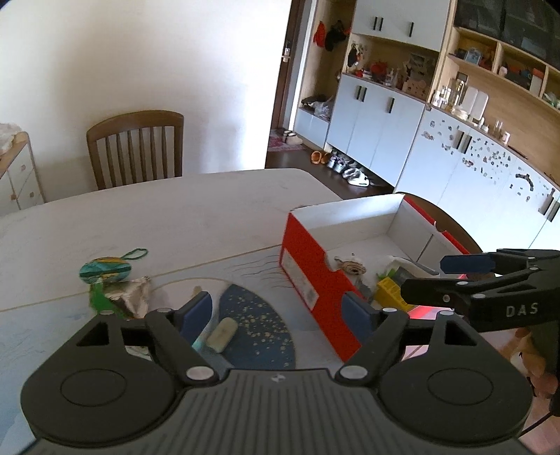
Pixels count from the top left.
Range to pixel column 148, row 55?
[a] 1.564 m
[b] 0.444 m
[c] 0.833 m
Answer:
[c] 0.833 m
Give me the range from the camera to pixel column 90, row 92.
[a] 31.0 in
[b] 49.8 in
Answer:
[a] 31.0 in
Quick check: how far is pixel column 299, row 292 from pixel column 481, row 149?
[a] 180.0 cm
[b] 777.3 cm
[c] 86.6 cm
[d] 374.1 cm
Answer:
[a] 180.0 cm
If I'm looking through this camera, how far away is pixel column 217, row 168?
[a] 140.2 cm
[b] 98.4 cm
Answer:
[a] 140.2 cm
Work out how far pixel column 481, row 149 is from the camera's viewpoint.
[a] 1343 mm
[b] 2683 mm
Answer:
[a] 1343 mm
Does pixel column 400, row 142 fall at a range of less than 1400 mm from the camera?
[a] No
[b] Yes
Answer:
[a] No
